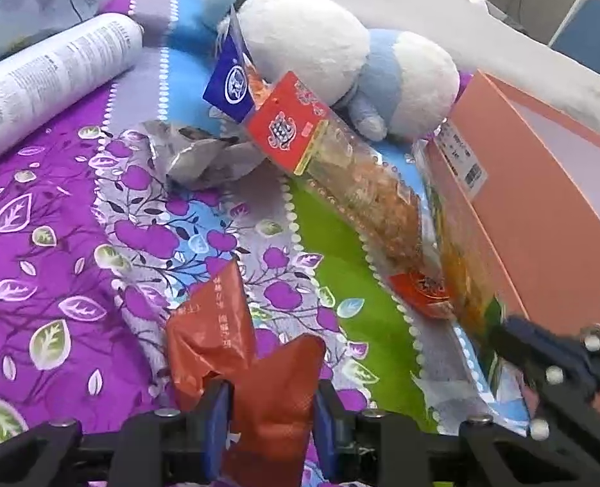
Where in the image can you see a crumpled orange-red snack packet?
(247, 345)

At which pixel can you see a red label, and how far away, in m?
(283, 126), 0.326 m

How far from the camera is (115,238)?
0.260 m

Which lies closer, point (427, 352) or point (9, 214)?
point (9, 214)

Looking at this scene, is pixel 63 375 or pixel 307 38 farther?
pixel 307 38

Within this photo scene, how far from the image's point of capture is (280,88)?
34.4cm

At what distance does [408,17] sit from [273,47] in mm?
403

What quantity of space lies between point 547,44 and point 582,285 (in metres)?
2.022

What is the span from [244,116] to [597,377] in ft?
0.831

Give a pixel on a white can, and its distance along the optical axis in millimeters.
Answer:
[42,82], 280 millimeters

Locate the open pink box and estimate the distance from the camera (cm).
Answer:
[561,236], 29.7 cm

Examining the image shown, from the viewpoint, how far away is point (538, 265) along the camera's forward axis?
1.029 ft

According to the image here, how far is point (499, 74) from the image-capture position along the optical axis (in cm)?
69.8

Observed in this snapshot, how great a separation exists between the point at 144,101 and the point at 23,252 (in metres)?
0.197

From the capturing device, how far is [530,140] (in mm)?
335

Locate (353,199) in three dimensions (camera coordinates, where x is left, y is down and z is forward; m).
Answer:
(-0.037, -0.031, 0.332)

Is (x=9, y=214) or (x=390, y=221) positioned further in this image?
(x=390, y=221)

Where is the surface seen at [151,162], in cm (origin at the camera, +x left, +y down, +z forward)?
(10.3, -5.8, 32.3)

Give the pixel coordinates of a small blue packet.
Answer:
(231,82)

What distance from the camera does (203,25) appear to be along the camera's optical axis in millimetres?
442

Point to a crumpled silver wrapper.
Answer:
(202,153)

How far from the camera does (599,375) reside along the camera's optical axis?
154mm

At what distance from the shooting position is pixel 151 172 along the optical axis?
31.7cm
